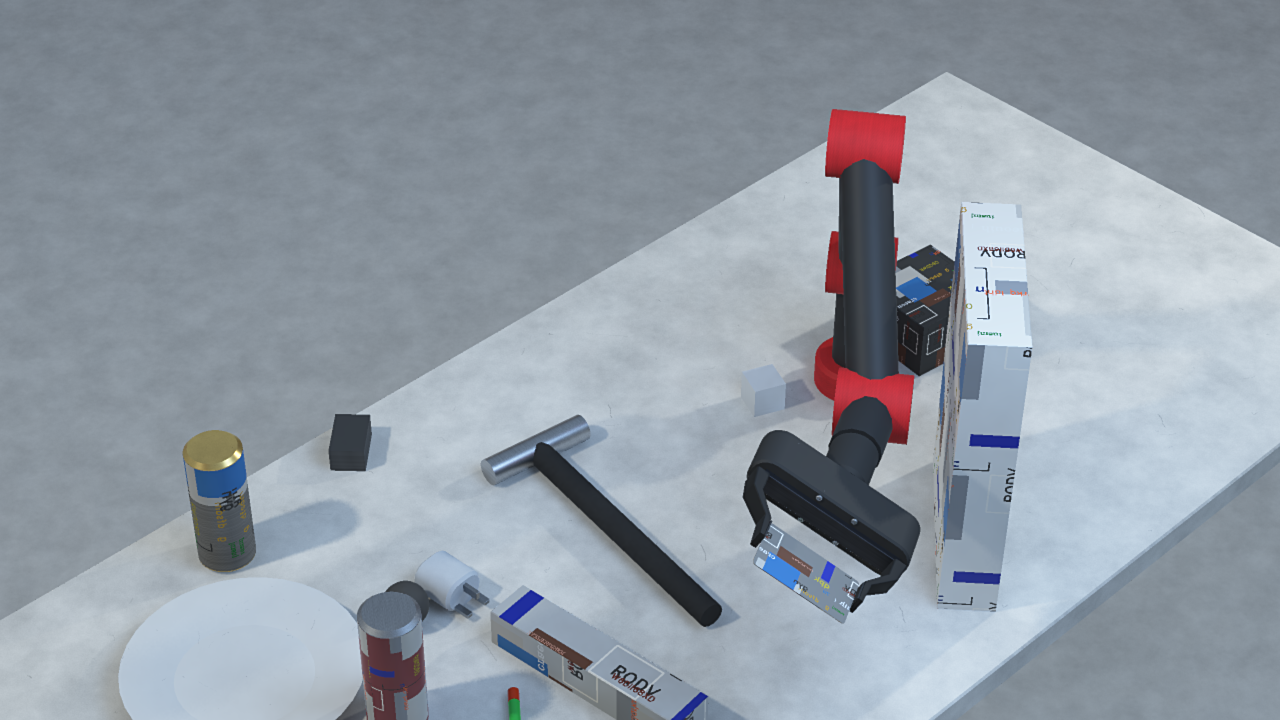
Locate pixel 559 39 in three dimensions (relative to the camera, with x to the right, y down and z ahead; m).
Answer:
(-0.149, -0.595, 4.572)

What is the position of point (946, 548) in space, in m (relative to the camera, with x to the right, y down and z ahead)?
(0.270, 0.166, 2.175)

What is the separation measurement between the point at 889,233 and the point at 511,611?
46.7 cm

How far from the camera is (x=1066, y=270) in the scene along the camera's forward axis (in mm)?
2606

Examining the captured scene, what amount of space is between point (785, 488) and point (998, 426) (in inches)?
8.88

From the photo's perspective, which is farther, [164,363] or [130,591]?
[164,363]

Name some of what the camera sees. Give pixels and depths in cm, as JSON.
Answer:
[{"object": "charger", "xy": [449, 582], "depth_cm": 219.9}, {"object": "hammer", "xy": [599, 510], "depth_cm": 228.7}]

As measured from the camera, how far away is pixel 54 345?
152.91 inches

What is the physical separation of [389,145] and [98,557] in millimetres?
1079

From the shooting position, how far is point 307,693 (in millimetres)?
2137

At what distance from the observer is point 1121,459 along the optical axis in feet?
7.804

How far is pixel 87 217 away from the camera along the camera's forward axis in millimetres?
4143

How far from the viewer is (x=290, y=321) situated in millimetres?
3932

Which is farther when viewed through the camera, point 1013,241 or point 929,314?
point 929,314

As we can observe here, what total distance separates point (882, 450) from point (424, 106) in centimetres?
248.1

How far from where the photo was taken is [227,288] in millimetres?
3997

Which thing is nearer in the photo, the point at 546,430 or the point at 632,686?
the point at 632,686

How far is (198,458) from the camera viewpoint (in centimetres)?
217.5
